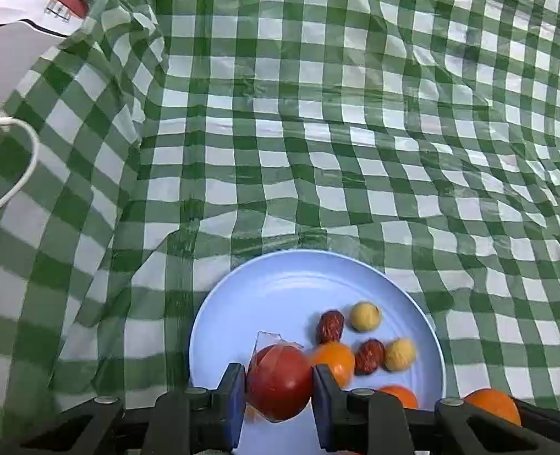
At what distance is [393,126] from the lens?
566 millimetres

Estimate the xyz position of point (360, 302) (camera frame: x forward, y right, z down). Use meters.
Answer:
(0.332, 0.067, 0.061)

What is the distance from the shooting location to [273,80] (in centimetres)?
54.7

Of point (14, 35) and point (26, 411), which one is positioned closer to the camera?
point (26, 411)

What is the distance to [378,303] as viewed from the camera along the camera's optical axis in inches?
13.59

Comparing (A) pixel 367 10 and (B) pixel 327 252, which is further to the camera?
(A) pixel 367 10

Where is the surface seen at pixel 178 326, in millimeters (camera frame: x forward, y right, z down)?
(306, -79, 76)

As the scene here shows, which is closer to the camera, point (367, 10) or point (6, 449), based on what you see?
point (6, 449)

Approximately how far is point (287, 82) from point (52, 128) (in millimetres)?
343

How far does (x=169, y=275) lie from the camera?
1.089 ft

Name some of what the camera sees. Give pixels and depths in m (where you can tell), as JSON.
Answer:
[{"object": "light blue plate", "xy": [292, 285], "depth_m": 0.343}, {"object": "white cable", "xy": [35, 151]}]

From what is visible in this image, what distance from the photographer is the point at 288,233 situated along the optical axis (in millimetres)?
390

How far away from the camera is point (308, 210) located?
41.9 centimetres

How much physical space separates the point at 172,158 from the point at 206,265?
155 mm

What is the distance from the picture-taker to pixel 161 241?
0.346m

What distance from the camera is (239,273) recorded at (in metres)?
0.325

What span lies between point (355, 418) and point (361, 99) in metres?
0.537

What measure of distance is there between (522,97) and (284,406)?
0.702 m
